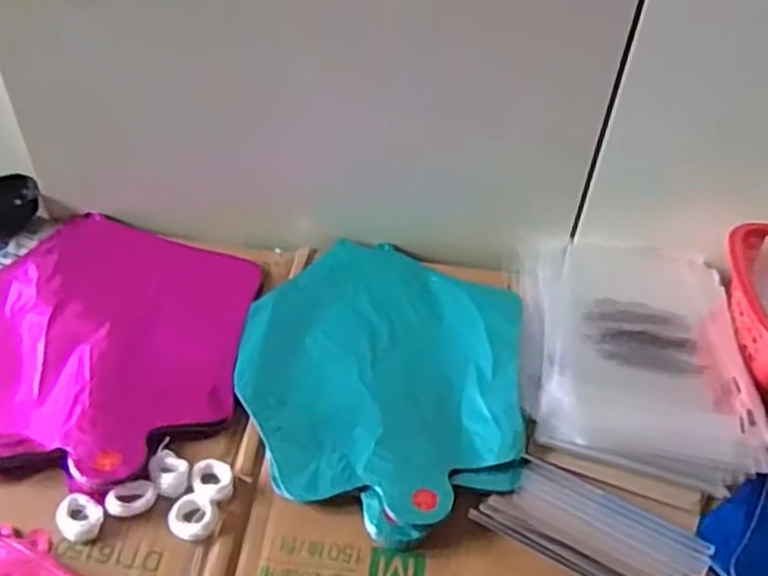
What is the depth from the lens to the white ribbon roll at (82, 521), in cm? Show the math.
Edges: (79, 493), (79, 543)
Real size parallel to the image plane: about 3.1 cm
Size in the image = 543 - 493 = 50 px
Focal length: about 770 px
Depth = focal length * real size / size in the image = 770 * 3.1 / 50 = 47.7 cm
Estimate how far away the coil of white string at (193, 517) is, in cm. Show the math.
Edges: (167, 517), (217, 517)
Real size parallel to the image plane: about 3.1 cm
Size in the image = 217 - 167 = 50 px
Depth = focal length * real size / size in the image = 770 * 3.1 / 50 = 47.7 cm
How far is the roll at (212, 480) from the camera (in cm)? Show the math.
Edges: (190, 478), (234, 478)
Real size parallel to the image plane: about 2.8 cm
Size in the image = 234 - 190 = 44 px
Depth = focal length * real size / size in the image = 770 * 2.8 / 44 = 49.0 cm
